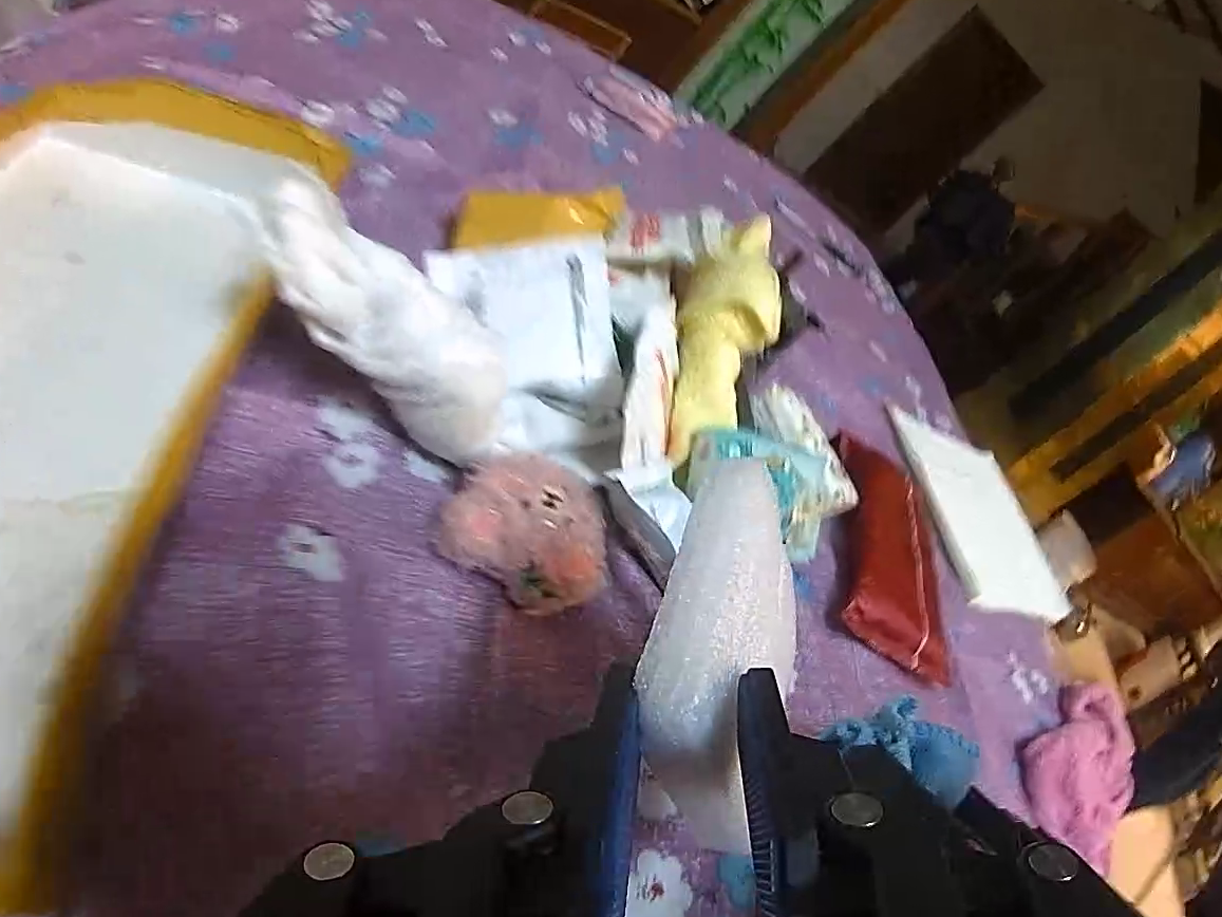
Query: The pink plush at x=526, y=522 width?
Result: 5.5 cm
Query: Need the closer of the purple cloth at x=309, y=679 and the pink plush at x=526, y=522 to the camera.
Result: the purple cloth
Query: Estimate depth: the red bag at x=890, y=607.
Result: 31.0 cm
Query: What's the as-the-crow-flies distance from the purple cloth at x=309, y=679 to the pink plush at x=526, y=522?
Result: 8.1 cm
